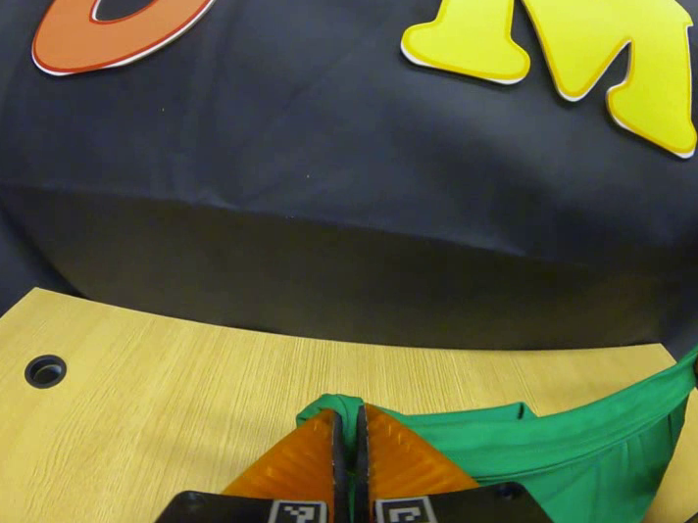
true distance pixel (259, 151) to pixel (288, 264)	4 inches
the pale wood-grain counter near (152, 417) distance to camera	9 inches
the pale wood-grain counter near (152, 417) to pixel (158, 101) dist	13 inches
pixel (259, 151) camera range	9 inches
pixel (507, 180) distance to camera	9 inches
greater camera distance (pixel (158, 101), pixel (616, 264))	pixel (616, 264)
